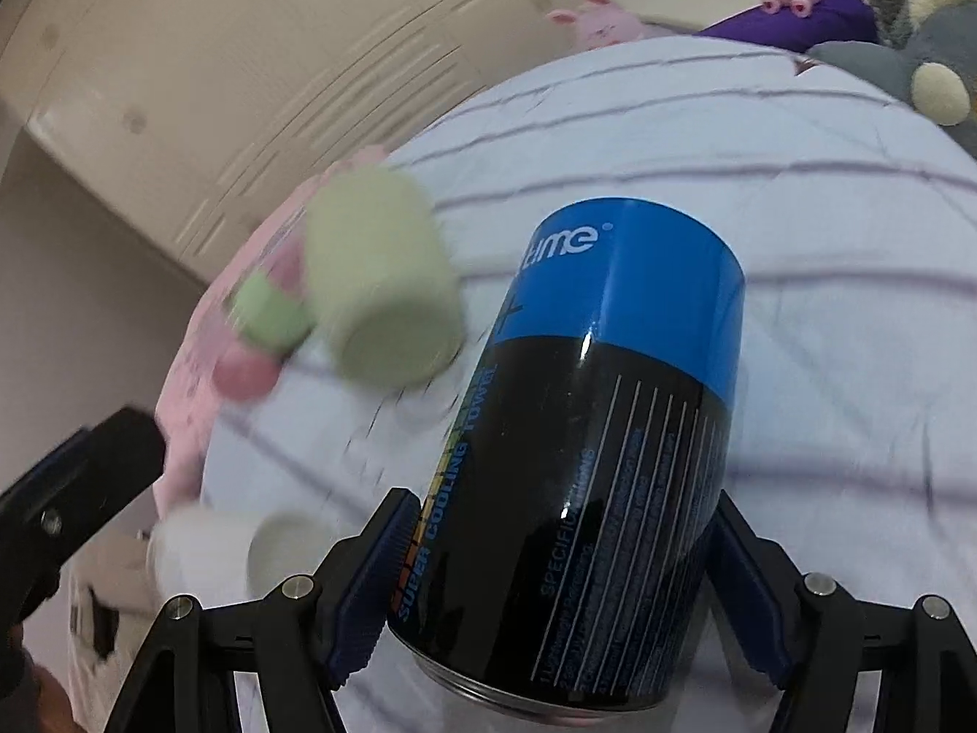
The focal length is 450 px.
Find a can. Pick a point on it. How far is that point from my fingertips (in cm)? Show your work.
Where the fingertips would meet: at (558, 505), depth ≈ 12.9 cm
Can: at (549, 580), depth ≈ 7.3 cm
Ahead = object depth − fingertip depth = 7.3 − 12.9 = -5.6 cm
Right of the fingertips ≈ -0.2 cm
Down from the fingertips ≈ -0.2 cm
Distance = √(ahead² + right² + down²) = √((-5.6)² + (-0.2)² + (-0.2)²) = 5.6 cm
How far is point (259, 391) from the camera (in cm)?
27.7
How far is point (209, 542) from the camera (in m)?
0.135
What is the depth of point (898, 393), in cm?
10.0
